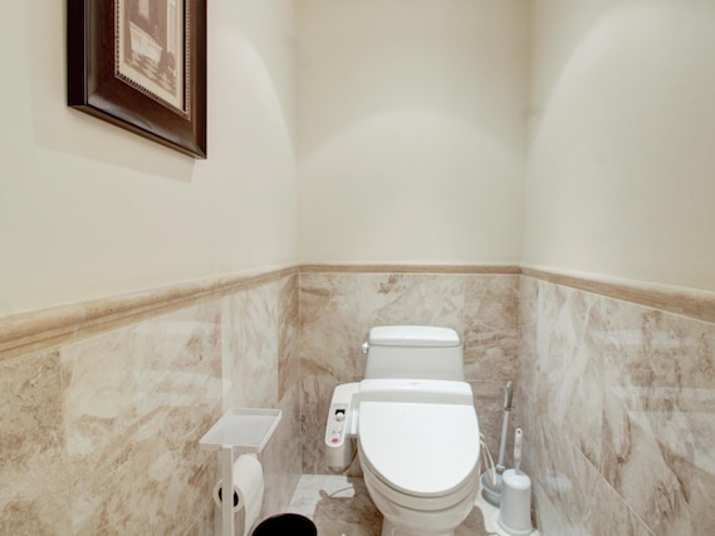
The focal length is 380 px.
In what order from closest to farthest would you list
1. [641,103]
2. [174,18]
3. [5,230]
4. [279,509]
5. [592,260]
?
[5,230], [174,18], [641,103], [592,260], [279,509]

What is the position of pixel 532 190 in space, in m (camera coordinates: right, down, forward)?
(0.81, -0.36, 1.78)

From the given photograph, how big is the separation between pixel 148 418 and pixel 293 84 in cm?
162

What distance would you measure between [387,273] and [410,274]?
0.11 m

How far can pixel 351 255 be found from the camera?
1.92 m

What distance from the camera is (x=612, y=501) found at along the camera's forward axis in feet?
3.44

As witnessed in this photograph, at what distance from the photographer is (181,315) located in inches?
33.2

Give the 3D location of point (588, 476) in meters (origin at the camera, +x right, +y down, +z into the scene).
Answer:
(0.71, 0.64, 1.17)

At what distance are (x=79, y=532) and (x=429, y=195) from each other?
67.3 inches

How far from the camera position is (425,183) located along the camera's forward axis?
188 centimetres

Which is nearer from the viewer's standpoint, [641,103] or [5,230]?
[5,230]

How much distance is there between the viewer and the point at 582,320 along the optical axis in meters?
1.25

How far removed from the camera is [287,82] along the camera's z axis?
173 cm

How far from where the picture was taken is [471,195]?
1.88 metres

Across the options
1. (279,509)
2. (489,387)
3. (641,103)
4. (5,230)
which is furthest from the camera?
(489,387)

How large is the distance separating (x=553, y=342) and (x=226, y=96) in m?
1.43

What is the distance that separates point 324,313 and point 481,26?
1593mm

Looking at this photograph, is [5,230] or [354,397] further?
[354,397]

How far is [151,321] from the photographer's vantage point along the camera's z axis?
29.4 inches

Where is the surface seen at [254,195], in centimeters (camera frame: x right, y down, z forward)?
(-36, -26, 132)

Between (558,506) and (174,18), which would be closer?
(174,18)

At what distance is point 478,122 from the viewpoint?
1.86 m

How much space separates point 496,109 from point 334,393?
1.55 m
